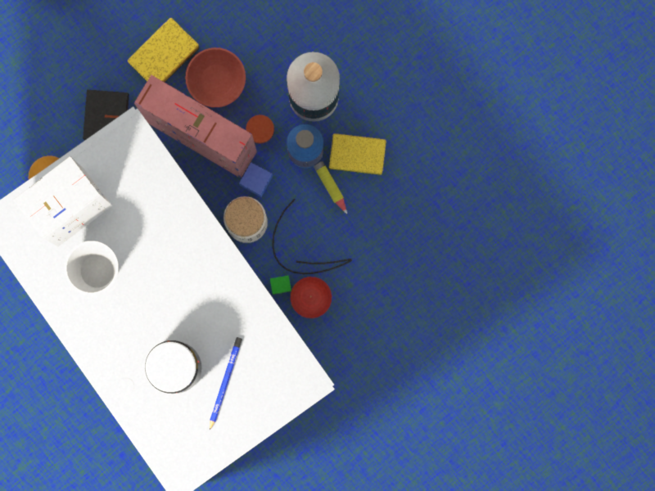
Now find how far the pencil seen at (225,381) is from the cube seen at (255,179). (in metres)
0.67 meters

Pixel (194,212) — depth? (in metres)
3.29 meters

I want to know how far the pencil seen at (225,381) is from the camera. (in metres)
3.26 meters

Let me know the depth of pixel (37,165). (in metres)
3.84 meters

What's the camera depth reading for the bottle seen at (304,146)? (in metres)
3.72 meters

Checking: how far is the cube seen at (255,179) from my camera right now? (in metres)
3.85 meters

